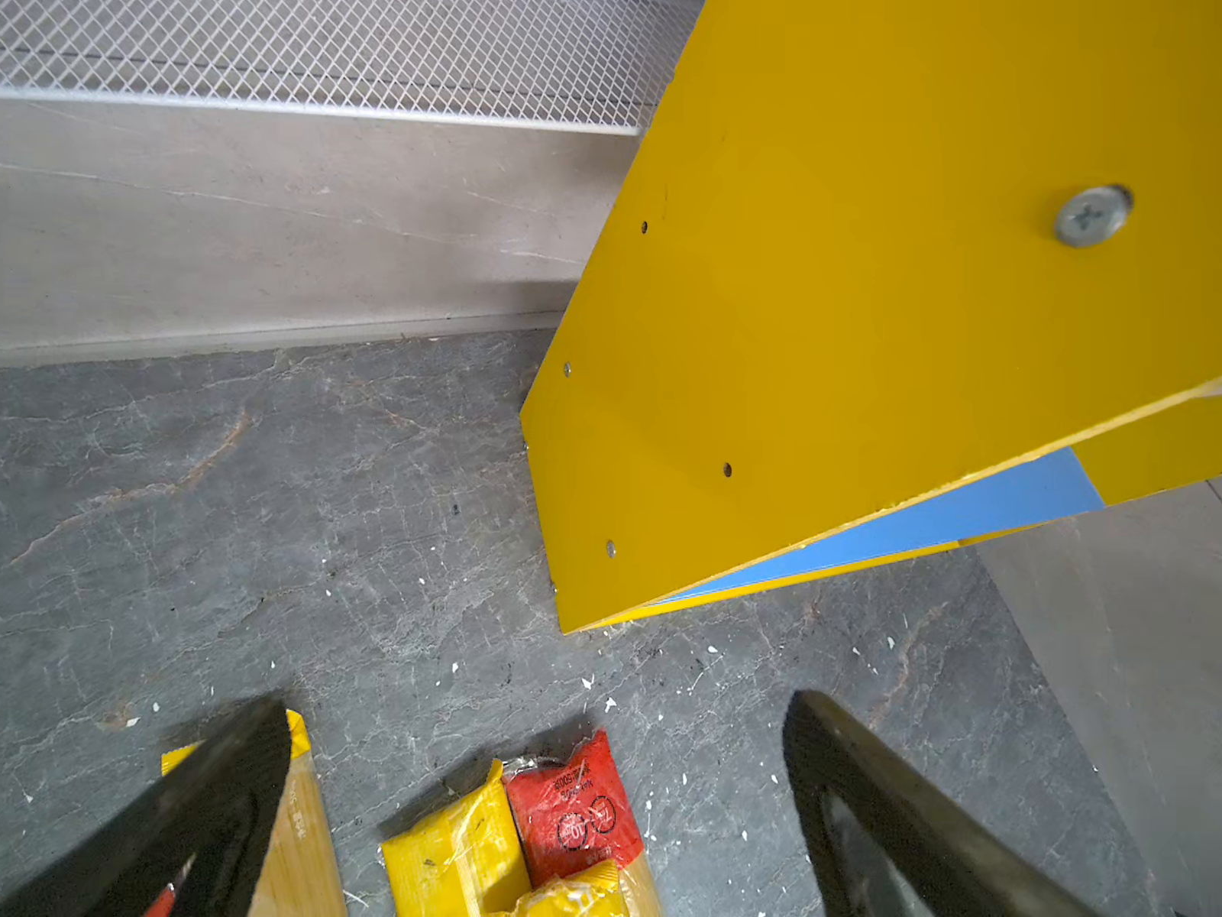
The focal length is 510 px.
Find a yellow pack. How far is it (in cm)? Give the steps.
Pixel: (457, 864)
Opposite edges: (385, 864), (516, 833)
Apparent size = √((516 − 385)² + (864 − 833)²) = 135 px
True size ≈ 8.7 cm
Distance from the camera = focal length × true size ÷ apparent size = 510 × 8.7 ÷ 135 = 32.9 cm
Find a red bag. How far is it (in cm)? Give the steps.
Pixel: (568, 804)
Opposite edges: (520, 831), (625, 794)
Apparent size = √((625 − 520)² + (831 − 794)²) = 111 px
True size ≈ 7.9 cm
Distance from the camera = focal length × true size ÷ apparent size = 510 × 7.9 ÷ 111 = 36.3 cm
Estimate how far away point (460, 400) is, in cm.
50.6
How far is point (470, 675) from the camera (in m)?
0.410
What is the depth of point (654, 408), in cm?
27.1
